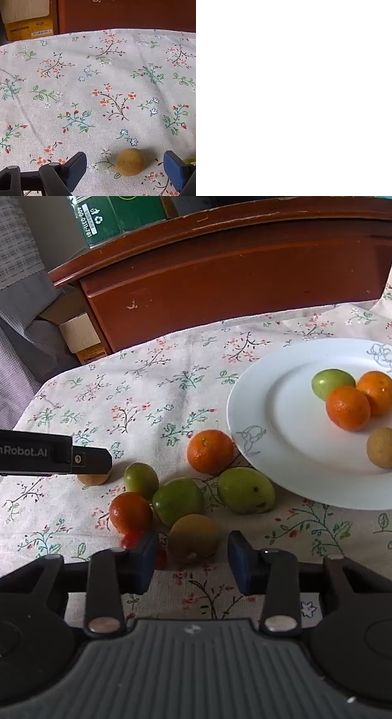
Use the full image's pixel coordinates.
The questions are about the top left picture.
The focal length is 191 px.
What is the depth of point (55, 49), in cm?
28.0
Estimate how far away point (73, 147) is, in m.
0.188
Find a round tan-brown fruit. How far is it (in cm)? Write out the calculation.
Position in the image: (130, 161)
Edges: (115, 164), (146, 160)
Apparent size = √((146 - 115)² + (164 - 160)²) = 31 px
Physical size ≈ 2.9 cm
Distance from the camera = focal length · physical size / apparent size = 191 · 2.9 / 31 = 17.9 cm
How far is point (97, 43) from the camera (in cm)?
29.9
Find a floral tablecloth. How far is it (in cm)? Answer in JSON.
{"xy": [74, 96], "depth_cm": 23.1}
